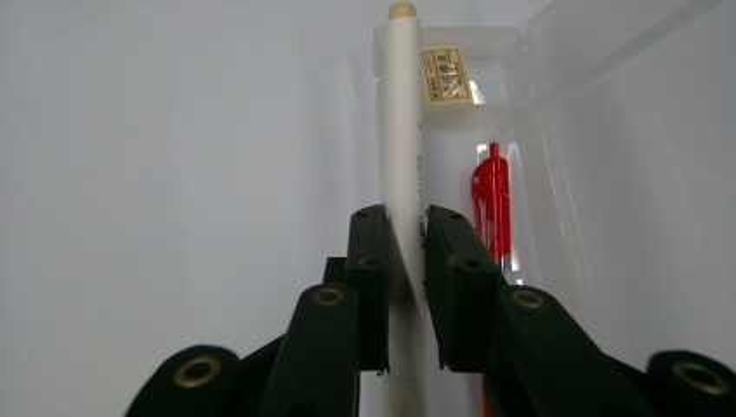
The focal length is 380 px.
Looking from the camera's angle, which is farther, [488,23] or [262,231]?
[488,23]

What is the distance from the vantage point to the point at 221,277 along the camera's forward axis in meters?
0.157

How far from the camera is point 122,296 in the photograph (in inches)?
6.05

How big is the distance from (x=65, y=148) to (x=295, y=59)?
0.377 ft

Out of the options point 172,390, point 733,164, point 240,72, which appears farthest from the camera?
point 240,72

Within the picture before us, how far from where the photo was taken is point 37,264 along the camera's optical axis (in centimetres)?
15.6

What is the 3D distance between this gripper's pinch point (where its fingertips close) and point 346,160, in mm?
71

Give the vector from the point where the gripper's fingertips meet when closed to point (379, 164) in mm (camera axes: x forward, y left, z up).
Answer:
(63, 3, 27)

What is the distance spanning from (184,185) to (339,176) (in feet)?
0.228

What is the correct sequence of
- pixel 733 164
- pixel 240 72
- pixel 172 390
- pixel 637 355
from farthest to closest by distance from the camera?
1. pixel 240 72
2. pixel 637 355
3. pixel 733 164
4. pixel 172 390

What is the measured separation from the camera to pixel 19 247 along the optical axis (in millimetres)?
158

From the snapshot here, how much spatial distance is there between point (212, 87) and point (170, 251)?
0.081m

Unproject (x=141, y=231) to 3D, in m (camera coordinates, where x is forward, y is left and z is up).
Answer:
(0.162, 0.097, -0.010)

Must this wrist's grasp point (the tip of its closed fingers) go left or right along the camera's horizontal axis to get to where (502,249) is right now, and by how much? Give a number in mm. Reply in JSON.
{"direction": "right", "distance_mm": 46}

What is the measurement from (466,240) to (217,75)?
0.160 metres

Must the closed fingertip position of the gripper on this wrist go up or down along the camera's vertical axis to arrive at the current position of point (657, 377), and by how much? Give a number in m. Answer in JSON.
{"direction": "down", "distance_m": 0.018}

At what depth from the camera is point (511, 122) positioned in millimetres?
185

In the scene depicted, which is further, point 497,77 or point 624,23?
point 497,77

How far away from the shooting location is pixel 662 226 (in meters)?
0.159

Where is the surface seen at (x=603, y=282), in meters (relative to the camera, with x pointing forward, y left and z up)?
(0.163, -0.103, -0.032)

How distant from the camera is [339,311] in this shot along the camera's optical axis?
2.49 inches

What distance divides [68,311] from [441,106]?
0.179 meters

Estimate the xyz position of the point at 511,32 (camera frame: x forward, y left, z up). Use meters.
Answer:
(0.199, -0.076, 0.093)

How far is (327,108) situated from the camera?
7.21 inches

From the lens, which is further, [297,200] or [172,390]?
[297,200]

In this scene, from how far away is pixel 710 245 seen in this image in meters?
0.145

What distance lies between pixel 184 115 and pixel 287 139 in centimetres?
5.1
